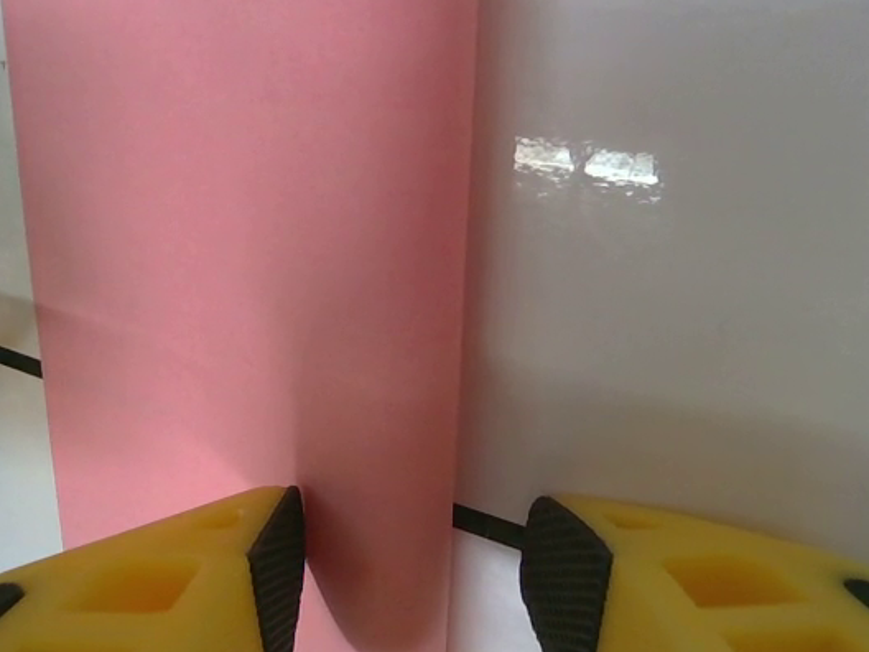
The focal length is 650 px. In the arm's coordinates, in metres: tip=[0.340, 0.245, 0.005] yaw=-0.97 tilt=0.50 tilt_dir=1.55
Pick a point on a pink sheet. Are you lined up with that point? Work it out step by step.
Pink sheet: pixel (241, 48)
Where the gripper would land: (428, 517)
Gap right in the picture ≈ -0.022 m
Gap up in the picture ≈ 0.066 m
Picture right, in the arm's axes = (cos(yaw), sin(yaw)) = (cos(-0.97), sin(-0.97)) = (0.565, -0.825)
Picture up, in the arm's axes = (-sin(yaw), cos(yaw)) = (0.825, 0.565)
Move = gap right × picture right + gap up × picture up = -0.022 × (0.565, -0.825) + 0.066 × (0.825, 0.565) = (0.042, 0.055) m
Target = tip + move = (0.340, 0.245) + (0.042, 0.055) = (0.382, 0.300) m
Distance to move = √(0.042² + 0.055²) = 0.069 m
Lined up (within 0.02 m)? 0.069 ≥ 0.02, so no
